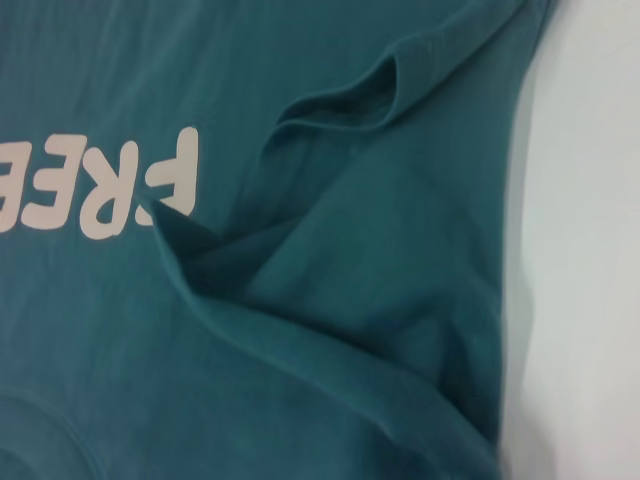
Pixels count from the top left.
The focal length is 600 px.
Q1. Between the spot at (613, 214) and the spot at (176, 197), which is at greater depth?
A1. The spot at (176, 197).

Q2. Along the viewing direction, how far away is the spot at (326, 164)? Give it in millimetres.
A2. 261 millimeters.

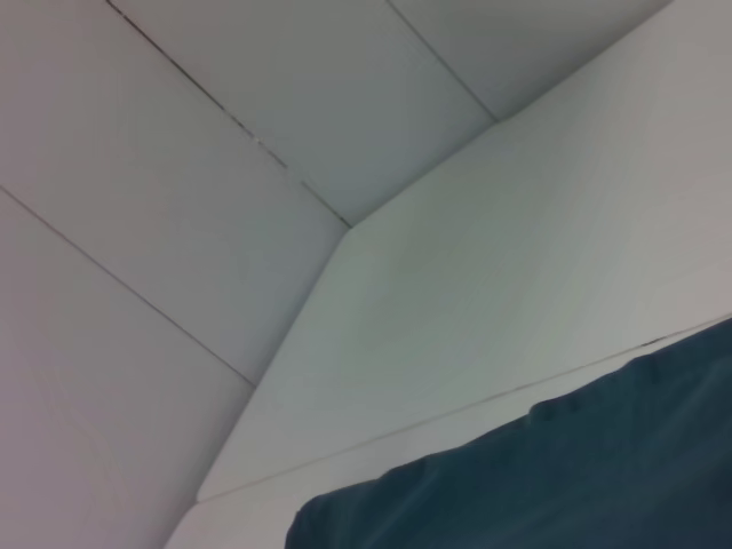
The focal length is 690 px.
Q3. Between the spot at (594, 494) and the spot at (143, 184), which is at greater depth?
A3. The spot at (143, 184).

Q4. Along the viewing direction, how far away is the spot at (325, 412)? Give it in millimetres.
A4. 815 millimeters.

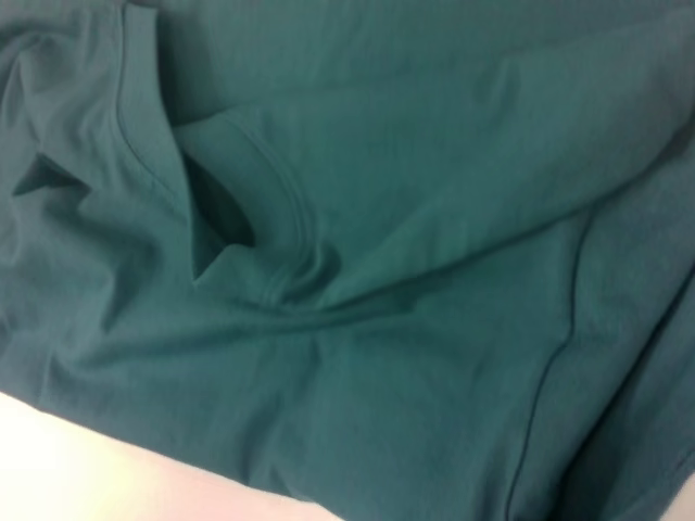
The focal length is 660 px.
Q5. Between the spot at (25, 93) and the spot at (214, 105), which is at greater depth?
A5. The spot at (25, 93).

Q6. Along the viewing direction, how far away is the spot at (179, 104)? Give it in millimetres.
A6. 342 millimeters.

